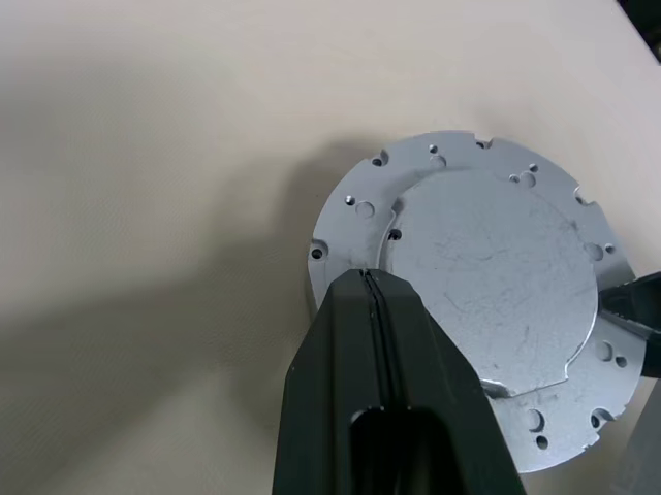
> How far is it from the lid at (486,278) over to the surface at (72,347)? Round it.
0.10 meters
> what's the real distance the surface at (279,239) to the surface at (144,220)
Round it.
0.04 meters
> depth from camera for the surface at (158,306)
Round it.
0.10 meters
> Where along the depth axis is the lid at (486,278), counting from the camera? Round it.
0.10 meters
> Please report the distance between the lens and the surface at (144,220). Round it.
0.11 meters
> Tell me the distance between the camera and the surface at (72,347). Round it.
0.09 meters
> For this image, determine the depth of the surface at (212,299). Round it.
0.11 meters
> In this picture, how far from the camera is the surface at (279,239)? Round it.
0.13 meters
